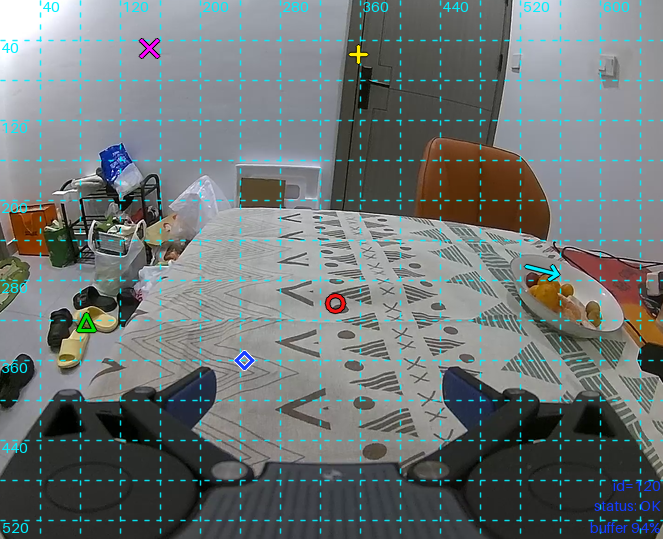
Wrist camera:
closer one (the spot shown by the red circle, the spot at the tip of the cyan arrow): The spot shown by the red circle
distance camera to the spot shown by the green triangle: 1.30 metres
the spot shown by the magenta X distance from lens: 1.39 metres
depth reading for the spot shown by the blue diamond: 0.31 metres
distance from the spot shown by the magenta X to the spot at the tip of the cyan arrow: 2.04 metres
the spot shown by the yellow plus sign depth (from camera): 1.52 metres
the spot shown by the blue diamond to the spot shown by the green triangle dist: 1.46 metres
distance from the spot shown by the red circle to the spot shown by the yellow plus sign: 1.61 metres
